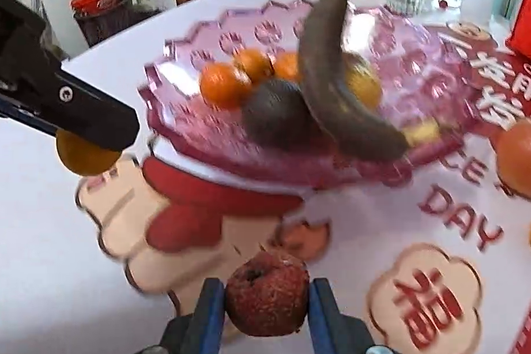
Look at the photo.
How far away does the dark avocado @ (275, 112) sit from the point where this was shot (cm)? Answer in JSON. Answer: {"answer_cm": 25.1}
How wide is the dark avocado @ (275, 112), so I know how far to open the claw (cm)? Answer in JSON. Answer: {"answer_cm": 4.9}
